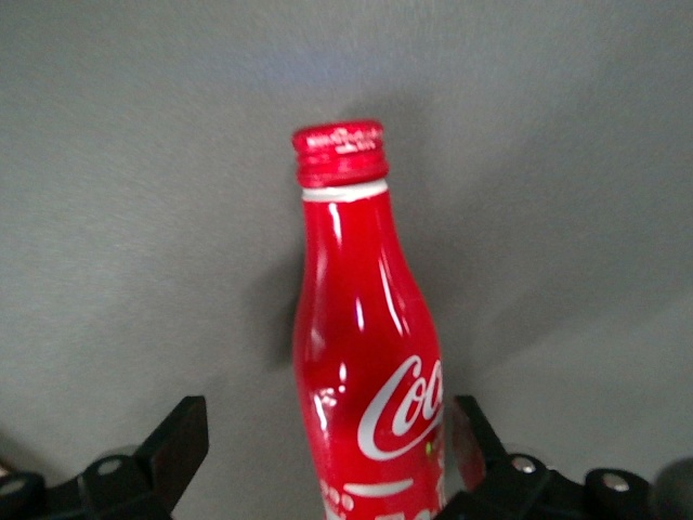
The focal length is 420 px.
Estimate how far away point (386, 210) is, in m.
0.131
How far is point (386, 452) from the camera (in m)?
0.132
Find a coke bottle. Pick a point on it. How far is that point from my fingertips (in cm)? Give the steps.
Where the fingertips would meet: at (325, 404), depth ≈ 15.5 cm
Coke bottle: at (366, 352), depth ≈ 12.6 cm
Ahead = object depth - fingertip depth = 12.6 - 15.5 = -2.9 cm
Right of the fingertips ≈ 1.4 cm
Down from the fingertips ≈ -2.6 cm
Distance = √(ahead² + right² + down²) = √((-2.9)² + 1.4² + (-2.6)²) = 4.1 cm
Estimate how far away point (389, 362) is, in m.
0.126
